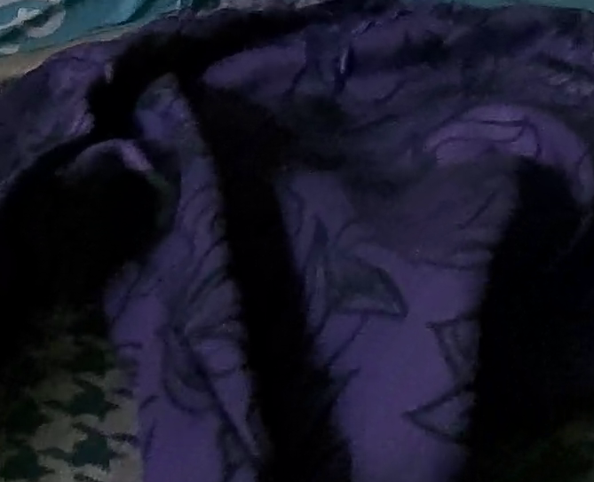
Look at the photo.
From the viewpoint of this photo, point column 131, row 320 is 22.3 cm away.
Point column 527, row 118 sits 29.8 cm from the camera.
The image puts point column 469, row 371 at a depth of 15.3 cm.
